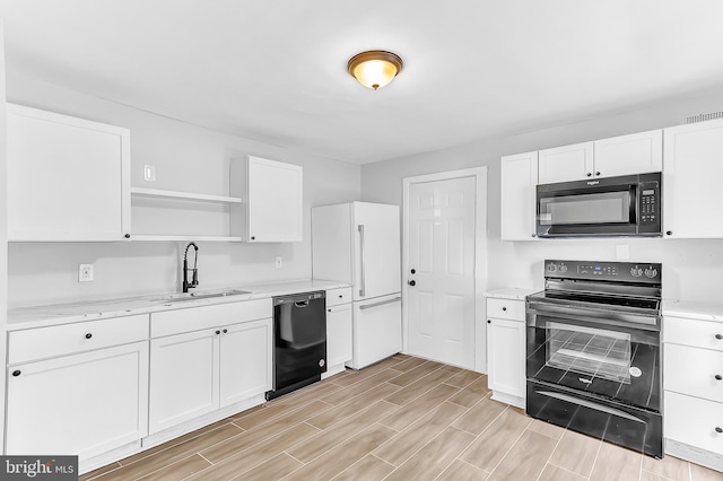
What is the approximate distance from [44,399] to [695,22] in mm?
3773

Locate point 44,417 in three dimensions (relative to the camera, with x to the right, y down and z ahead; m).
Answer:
(-1.70, 0.95, 2.02)

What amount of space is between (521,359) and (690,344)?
1.08 metres

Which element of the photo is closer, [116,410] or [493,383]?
[116,410]

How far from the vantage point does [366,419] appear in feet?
9.49

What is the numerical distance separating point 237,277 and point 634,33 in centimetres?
332

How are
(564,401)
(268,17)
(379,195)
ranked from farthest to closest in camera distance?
(379,195) > (564,401) > (268,17)

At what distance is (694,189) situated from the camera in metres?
2.46

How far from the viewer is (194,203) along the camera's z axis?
324 cm

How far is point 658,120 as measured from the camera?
2842mm

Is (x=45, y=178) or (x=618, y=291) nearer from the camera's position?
(x=45, y=178)

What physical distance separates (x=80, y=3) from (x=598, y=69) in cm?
269

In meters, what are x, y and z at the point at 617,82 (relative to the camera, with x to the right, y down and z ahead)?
(1.64, -1.01, 2.41)

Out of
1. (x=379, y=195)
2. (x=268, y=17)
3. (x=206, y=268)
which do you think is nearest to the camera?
(x=268, y=17)

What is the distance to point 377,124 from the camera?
3.26 metres

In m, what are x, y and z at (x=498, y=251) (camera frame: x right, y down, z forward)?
(1.36, 0.11, 3.71)

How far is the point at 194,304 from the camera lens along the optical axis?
2.67 m

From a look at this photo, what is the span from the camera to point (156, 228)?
119 inches

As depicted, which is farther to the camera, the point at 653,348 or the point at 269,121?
the point at 269,121

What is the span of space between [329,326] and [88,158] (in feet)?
7.76

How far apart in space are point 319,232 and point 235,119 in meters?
1.55

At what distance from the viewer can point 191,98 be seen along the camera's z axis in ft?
8.77

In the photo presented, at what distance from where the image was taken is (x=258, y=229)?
3.35 m
